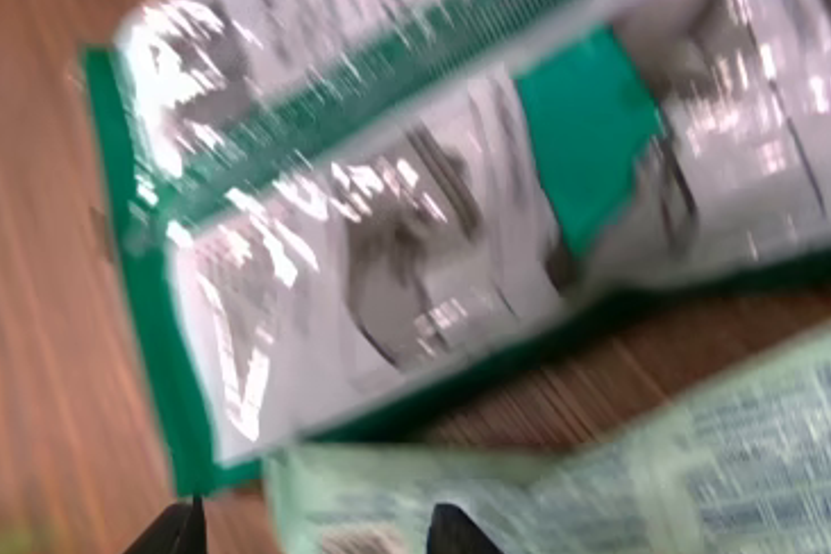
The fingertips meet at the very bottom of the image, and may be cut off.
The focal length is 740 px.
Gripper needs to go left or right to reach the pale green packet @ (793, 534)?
Right!
